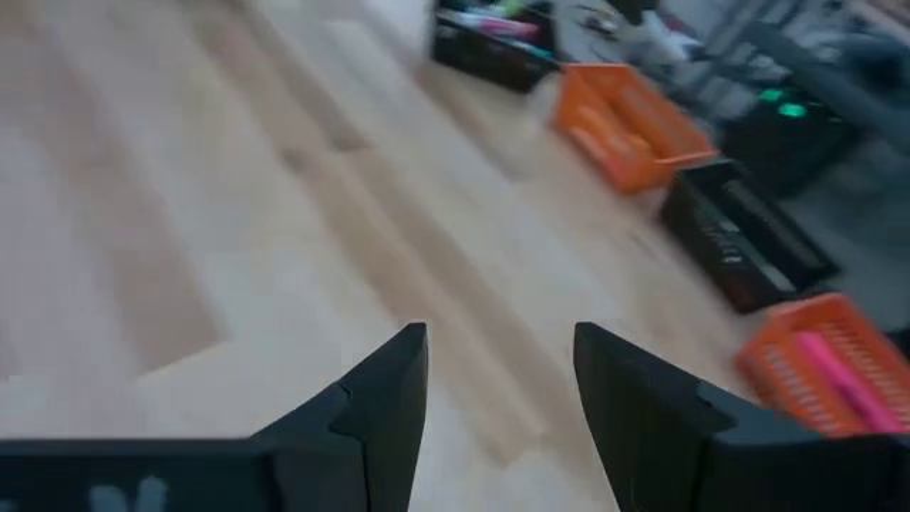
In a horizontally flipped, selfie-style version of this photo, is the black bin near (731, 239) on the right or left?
left

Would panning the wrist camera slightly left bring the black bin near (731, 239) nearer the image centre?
no

